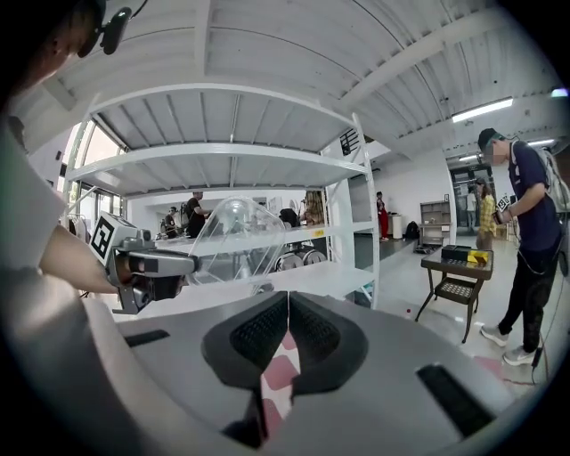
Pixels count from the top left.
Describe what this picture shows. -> A fisheye view from a gripper with black fingers shows a white metal shelving unit in a bright white room, with a person close by on the left, another standing by a small table on the right, and more people in the background.
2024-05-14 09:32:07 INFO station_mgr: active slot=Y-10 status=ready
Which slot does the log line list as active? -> The active slot is Y-10.
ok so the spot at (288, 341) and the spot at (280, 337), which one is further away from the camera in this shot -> the spot at (288, 341)
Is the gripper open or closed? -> Closed, or very nearly
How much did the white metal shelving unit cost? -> The photo doesn't show what the shelving unit cost, so I can't tell.
